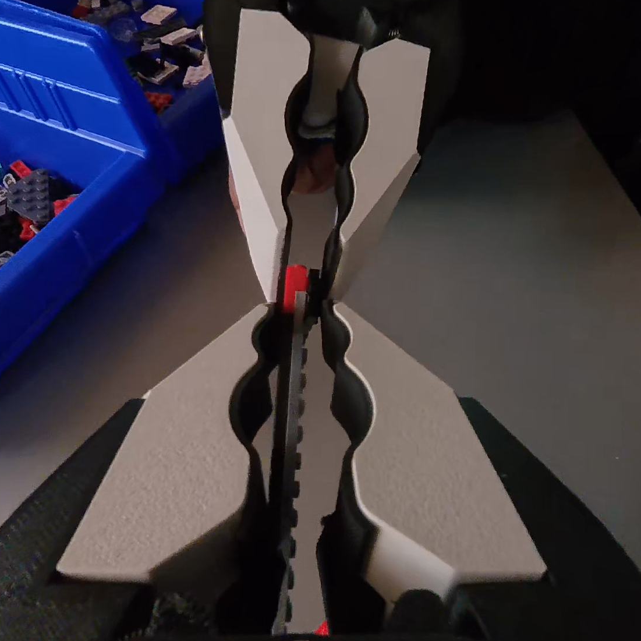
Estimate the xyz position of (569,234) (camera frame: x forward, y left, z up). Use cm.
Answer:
(28.2, -14.2, 4.8)

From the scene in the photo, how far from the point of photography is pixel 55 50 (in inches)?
9.29

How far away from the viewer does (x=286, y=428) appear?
12.3 cm

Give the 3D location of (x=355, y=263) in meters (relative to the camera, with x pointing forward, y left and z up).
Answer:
(0.160, -0.011, 0.018)

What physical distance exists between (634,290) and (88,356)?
29.2 centimetres

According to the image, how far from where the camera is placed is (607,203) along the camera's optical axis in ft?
0.97

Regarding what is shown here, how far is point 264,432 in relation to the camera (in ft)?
0.71

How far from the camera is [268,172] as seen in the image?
0.16 metres

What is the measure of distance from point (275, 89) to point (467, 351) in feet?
0.49

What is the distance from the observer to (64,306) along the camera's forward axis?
26.3 cm

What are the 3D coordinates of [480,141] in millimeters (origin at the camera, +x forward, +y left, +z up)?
(335, -107, 119)

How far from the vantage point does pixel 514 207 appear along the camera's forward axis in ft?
0.97

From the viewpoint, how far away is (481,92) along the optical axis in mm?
331

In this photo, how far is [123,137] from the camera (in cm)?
25.6
